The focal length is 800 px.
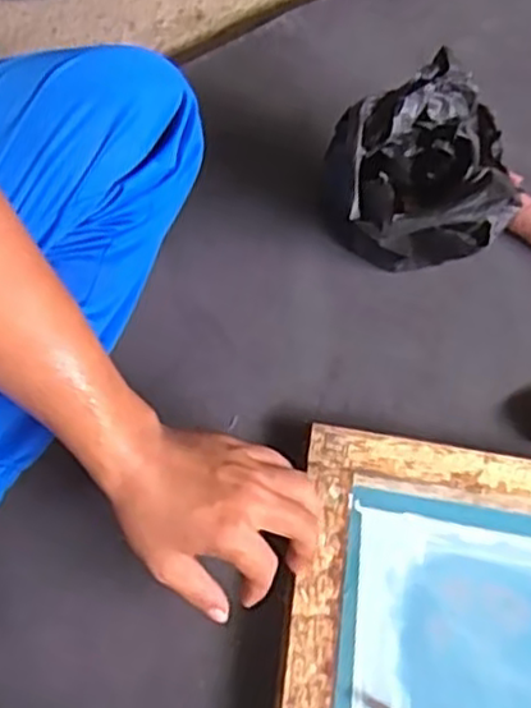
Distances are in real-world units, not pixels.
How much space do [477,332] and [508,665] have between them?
0.260 meters

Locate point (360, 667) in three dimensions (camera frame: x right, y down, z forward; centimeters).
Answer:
(6.6, 21.8, 61.6)

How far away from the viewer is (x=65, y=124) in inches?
22.00

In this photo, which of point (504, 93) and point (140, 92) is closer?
point (140, 92)

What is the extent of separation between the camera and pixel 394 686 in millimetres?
616

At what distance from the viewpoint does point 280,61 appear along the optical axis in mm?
807

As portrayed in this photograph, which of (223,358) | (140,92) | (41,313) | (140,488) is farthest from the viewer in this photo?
(223,358)

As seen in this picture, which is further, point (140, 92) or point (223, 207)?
point (223, 207)

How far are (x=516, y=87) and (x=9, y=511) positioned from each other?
0.633 meters

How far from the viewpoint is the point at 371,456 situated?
643mm

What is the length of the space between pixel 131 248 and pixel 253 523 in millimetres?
220

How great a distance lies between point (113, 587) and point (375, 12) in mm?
638

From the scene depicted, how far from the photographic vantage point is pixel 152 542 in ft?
1.744

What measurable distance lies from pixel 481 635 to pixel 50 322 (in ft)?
1.308

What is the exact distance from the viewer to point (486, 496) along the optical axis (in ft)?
2.124

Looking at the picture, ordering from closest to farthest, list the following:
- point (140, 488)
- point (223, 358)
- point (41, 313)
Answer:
point (41, 313), point (140, 488), point (223, 358)

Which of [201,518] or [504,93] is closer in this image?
[201,518]

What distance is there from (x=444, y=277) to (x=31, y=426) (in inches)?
15.08

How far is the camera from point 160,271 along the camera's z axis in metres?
0.691

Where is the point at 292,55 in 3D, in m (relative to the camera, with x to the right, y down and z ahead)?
(0.029, -0.316, 0.810)

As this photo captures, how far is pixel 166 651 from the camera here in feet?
1.979

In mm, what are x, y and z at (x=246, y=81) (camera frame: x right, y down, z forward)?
(-20, -278, 784)

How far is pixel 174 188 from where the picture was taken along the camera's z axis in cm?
61.6
